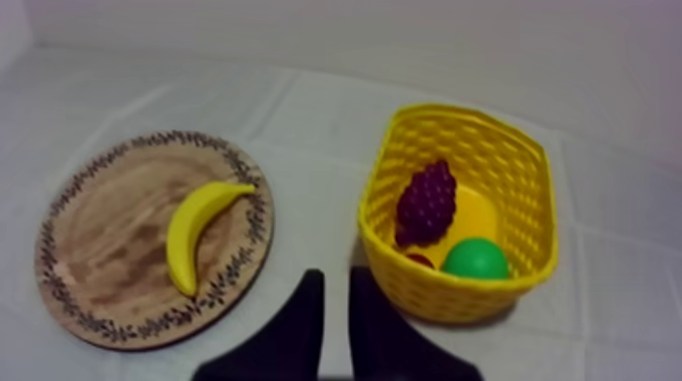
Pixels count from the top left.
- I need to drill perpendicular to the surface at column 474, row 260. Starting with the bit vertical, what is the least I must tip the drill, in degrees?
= 20
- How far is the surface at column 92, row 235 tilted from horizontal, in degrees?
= 1
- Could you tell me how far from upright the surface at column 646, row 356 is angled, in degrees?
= 90
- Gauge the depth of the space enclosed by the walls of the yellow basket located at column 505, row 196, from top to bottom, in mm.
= 101
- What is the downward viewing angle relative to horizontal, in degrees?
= 49
